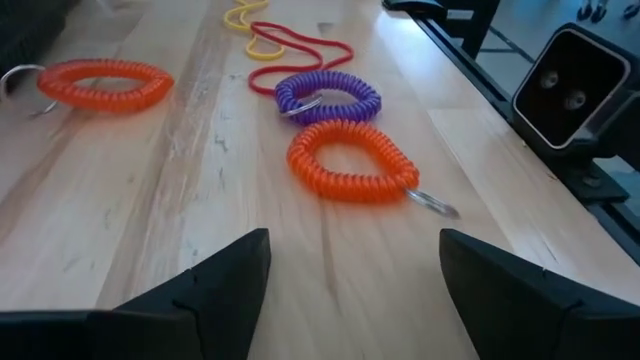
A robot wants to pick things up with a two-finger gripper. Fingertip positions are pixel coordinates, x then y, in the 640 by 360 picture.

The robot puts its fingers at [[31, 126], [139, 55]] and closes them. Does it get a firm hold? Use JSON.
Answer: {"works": true}

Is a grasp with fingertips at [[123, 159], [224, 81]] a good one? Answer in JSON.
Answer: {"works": false, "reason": "misses"}

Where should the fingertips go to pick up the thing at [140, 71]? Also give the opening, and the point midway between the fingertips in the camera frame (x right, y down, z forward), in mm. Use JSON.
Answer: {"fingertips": [[48, 127], [162, 61]], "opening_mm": 71, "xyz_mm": [-108, -48, 166]}

